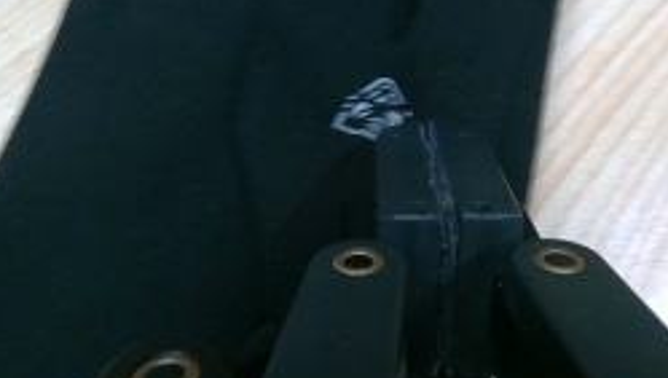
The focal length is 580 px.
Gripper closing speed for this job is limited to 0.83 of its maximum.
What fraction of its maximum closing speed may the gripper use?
The gripper may use up to 0.83 of its maximum closing speed.
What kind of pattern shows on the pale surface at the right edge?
Wood grain streaks
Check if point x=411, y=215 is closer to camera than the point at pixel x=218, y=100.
yes
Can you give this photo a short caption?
Black gripper over dark fabric
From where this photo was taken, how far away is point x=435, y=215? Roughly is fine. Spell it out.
eight centimetres
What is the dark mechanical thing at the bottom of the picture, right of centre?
A black gripper
